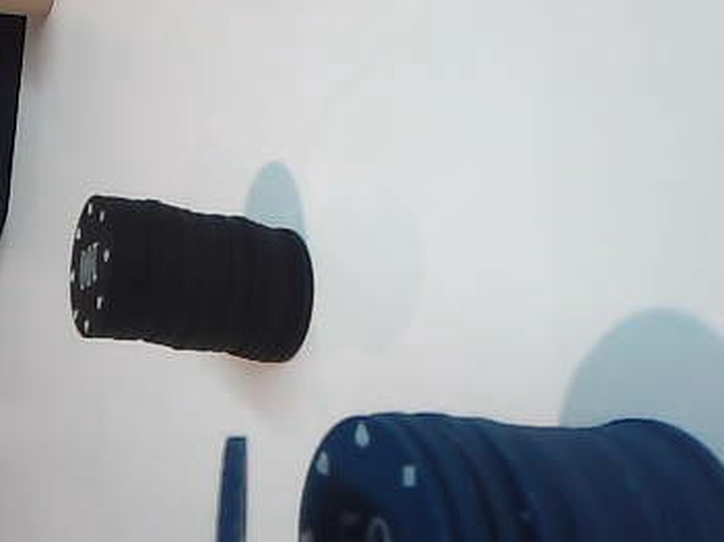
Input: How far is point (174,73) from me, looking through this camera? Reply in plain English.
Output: Its depth is about 36.5 cm.
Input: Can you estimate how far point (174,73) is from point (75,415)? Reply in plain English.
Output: About 18.1 cm, straight-line.
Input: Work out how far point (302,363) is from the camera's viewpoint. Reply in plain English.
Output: 25.8 cm or so.
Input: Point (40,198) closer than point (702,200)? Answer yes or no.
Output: no
